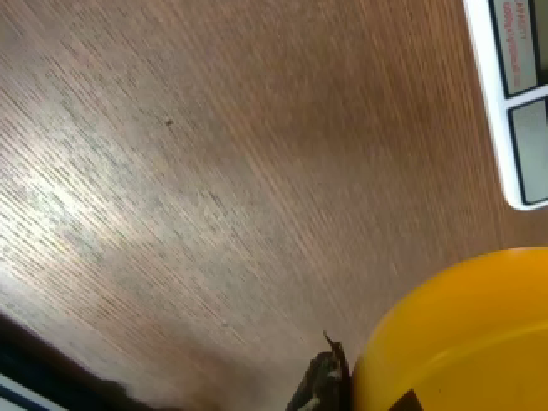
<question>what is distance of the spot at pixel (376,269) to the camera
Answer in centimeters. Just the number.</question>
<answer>30.7</answer>
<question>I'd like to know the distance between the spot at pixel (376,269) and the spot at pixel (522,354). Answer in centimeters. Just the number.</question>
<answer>21.3</answer>
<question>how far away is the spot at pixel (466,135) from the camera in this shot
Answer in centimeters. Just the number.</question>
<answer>24.9</answer>
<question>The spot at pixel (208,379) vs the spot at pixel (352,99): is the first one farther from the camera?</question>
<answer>yep</answer>
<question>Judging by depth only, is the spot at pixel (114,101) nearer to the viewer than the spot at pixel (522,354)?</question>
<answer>nope</answer>
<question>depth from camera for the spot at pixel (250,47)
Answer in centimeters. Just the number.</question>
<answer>20.7</answer>
